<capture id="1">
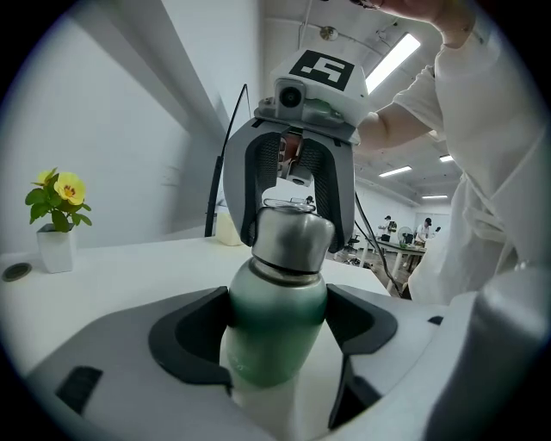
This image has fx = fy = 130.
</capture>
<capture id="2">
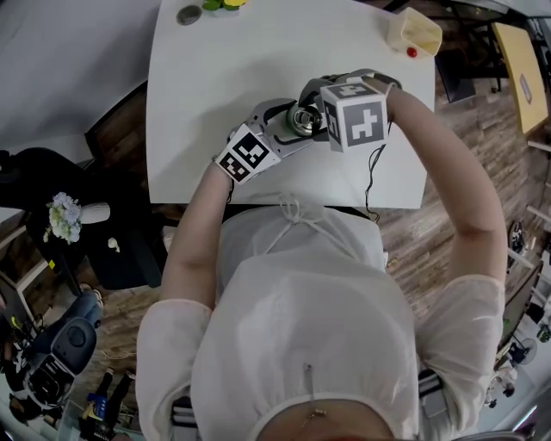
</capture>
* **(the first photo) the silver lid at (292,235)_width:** 4.8 cm
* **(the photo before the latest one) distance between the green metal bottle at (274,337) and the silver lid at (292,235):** 7.1 cm
